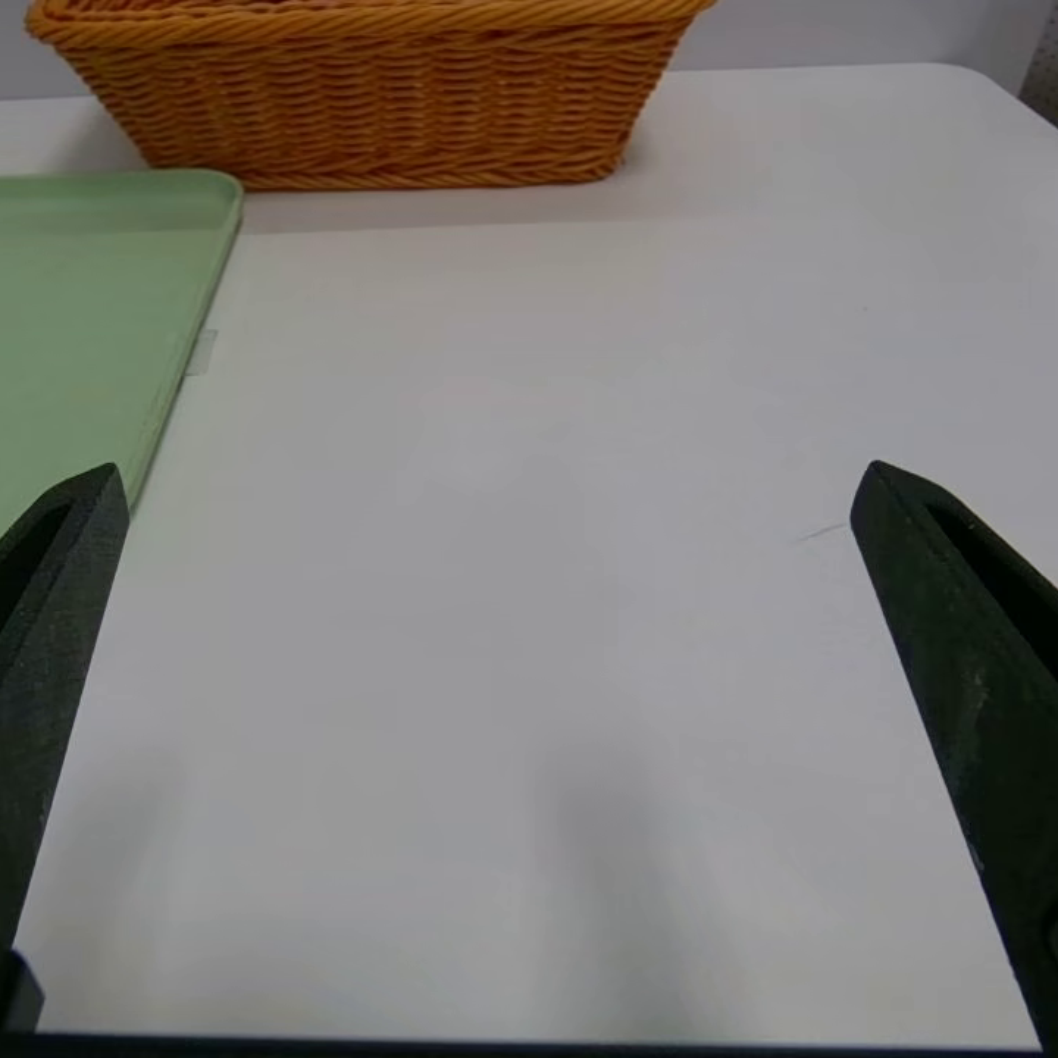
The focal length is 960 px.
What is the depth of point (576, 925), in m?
0.186
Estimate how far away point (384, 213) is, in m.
0.433
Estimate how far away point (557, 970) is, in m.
0.180
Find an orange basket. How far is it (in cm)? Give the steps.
Position in the image: (296, 93)
Edge pixels: (96, 94), (647, 94)
Size in pixels = 647 − 96 = 551 px
True size ≈ 23.8 cm
Distance = focal length × true size / size in pixels = 960 × 23.8 / 551 = 41.5 cm
